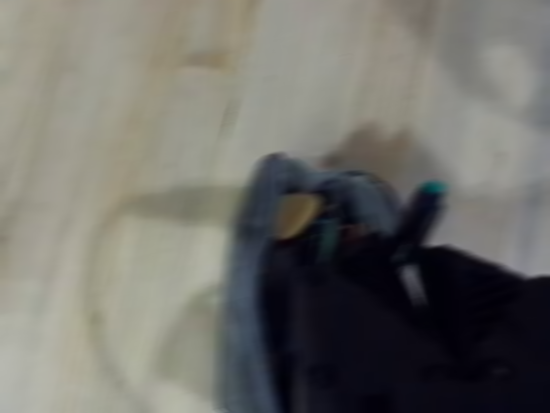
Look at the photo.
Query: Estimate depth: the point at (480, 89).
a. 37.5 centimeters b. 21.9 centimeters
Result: a
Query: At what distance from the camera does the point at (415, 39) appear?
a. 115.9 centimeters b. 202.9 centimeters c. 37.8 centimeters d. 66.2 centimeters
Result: c
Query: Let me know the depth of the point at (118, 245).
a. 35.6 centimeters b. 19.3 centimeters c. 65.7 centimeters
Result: a
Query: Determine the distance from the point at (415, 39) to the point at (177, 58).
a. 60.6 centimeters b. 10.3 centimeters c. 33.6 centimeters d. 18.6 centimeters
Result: d
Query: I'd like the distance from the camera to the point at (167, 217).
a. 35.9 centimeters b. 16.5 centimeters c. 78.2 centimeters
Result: a
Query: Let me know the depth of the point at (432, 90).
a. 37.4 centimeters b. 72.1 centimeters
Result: a
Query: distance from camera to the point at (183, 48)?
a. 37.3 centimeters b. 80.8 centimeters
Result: a
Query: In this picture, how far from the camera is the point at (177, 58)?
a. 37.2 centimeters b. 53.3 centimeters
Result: a
